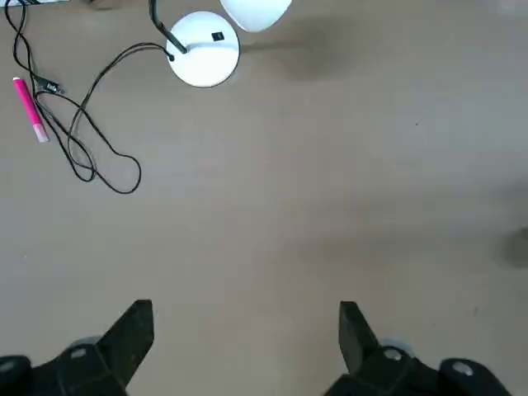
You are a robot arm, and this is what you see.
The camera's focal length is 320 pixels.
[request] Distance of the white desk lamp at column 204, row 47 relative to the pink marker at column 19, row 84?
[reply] Measured point to point, the pink marker at column 19, row 84 and the white desk lamp at column 204, row 47 are 0.371 metres apart.
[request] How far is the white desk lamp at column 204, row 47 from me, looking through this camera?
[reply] The scene depth at the white desk lamp at column 204, row 47 is 0.598 metres.
